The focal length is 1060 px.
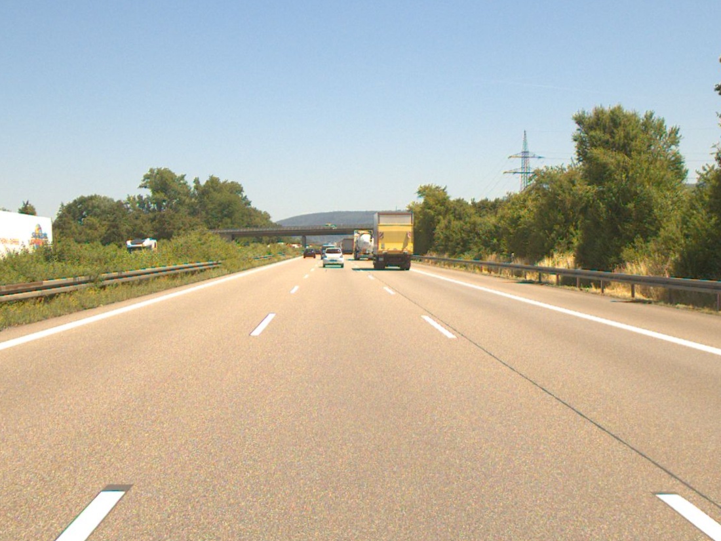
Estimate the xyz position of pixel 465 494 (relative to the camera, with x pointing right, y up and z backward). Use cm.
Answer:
(66, -134, -669)

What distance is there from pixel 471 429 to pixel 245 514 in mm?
3317

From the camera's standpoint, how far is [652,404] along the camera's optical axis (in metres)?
10.6

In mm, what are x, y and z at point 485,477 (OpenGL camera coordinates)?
(844, -1334, -7214)

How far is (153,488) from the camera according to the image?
268 inches

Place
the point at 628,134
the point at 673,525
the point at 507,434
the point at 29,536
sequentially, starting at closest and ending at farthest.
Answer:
the point at 29,536 < the point at 673,525 < the point at 507,434 < the point at 628,134

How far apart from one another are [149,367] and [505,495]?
7772mm

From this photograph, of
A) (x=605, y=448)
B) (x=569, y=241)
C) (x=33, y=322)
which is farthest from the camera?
(x=569, y=241)

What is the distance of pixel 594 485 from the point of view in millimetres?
7018

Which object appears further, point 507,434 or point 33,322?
point 33,322

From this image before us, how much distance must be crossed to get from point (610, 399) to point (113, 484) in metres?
5.79

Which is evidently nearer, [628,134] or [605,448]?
[605,448]

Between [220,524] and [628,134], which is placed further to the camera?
[628,134]

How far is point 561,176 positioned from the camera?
210 feet

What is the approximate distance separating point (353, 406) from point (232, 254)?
55.9 metres

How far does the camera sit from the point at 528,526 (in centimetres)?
591

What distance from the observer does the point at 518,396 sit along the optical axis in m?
11.1

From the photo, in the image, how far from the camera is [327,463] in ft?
25.0

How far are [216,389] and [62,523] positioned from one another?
5.52m

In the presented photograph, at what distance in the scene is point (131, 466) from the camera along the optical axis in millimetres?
7505

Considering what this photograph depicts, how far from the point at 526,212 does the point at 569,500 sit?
6565 centimetres

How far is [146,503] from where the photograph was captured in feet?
20.5

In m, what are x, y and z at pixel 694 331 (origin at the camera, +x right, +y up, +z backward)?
(6.28, -1.09, -19.96)
